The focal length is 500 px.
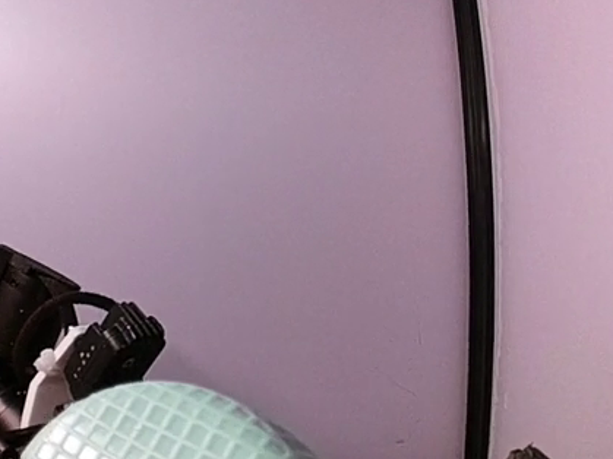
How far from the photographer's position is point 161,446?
0.211ft

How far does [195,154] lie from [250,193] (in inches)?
3.20

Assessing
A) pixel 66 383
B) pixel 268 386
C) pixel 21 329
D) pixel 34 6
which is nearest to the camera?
pixel 66 383

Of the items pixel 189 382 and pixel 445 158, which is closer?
pixel 189 382

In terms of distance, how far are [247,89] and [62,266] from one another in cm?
29.7

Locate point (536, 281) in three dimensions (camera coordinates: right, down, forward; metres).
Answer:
(0.329, 0.075, 0.665)

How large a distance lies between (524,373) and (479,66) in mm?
477

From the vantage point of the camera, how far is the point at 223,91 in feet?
1.88

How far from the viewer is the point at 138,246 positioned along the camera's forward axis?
53.0 cm

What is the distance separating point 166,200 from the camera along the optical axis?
544 mm

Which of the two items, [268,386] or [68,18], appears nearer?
[68,18]

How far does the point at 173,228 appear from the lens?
0.55 meters

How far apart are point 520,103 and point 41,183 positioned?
63.9cm

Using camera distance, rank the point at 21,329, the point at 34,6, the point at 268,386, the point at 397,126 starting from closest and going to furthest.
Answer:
the point at 21,329 → the point at 34,6 → the point at 268,386 → the point at 397,126

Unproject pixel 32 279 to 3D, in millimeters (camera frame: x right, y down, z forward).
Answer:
(-166, 31, 272)

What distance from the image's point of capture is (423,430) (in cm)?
71.3

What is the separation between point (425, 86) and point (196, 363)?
50.0 centimetres

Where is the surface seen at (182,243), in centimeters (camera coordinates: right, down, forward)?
(-14.0, 1.6, 55.2)

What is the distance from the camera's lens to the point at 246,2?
583 mm

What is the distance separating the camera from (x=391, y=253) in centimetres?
68.3

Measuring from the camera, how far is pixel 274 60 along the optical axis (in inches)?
23.69

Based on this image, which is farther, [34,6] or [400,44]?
[400,44]

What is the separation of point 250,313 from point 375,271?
0.603ft
